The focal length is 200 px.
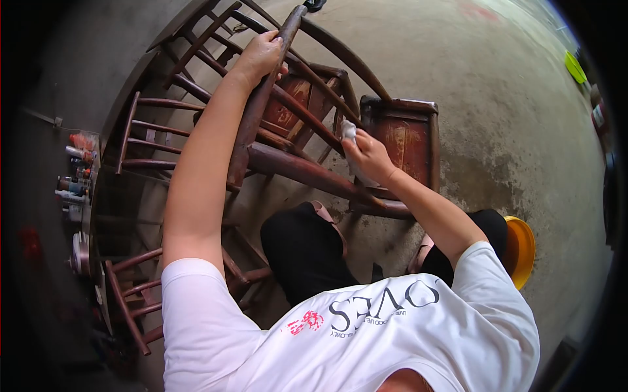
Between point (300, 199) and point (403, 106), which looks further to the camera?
point (300, 199)

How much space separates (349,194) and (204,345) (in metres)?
0.338

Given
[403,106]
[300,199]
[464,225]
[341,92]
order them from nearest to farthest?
[464,225]
[403,106]
[341,92]
[300,199]

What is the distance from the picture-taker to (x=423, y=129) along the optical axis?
20.06 inches

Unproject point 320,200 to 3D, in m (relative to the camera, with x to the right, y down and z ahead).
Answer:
(0.035, 0.013, 0.873)

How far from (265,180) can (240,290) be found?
53.9 centimetres

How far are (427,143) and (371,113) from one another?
18.9 cm

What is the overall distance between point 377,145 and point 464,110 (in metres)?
0.778

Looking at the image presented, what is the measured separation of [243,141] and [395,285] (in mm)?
292

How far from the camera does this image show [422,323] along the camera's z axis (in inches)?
6.76

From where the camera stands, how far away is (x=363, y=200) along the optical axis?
1.407 ft

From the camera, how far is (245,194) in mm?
1013

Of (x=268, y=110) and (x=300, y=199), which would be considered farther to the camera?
(x=300, y=199)

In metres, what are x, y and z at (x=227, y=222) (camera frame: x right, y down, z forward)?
(-0.451, 0.129, 0.998)

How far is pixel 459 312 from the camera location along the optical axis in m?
0.152

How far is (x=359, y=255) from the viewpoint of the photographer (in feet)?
2.610

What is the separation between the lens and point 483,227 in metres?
0.340

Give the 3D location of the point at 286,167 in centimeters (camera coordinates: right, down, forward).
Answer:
(-3.7, -4.5, 29.1)

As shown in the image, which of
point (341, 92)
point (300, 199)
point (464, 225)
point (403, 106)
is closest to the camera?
point (464, 225)

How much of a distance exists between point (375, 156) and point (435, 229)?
0.562ft

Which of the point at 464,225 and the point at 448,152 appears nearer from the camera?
the point at 464,225

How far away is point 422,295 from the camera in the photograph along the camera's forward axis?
21.5 cm

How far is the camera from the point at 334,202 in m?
0.856
